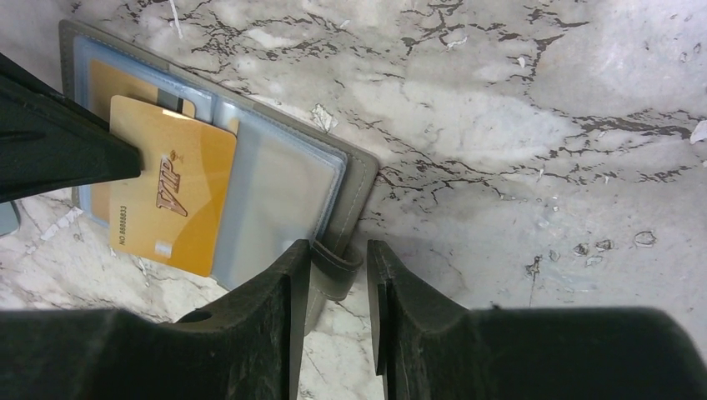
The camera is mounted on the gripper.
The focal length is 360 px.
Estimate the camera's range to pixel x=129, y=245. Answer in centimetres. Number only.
19
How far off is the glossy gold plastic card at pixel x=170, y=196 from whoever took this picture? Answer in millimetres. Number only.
172
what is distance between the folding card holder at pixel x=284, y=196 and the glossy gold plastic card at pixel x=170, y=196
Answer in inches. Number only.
2
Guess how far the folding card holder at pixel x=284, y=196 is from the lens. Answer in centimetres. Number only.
16
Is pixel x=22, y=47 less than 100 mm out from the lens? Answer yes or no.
no
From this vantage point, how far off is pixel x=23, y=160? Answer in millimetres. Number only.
137
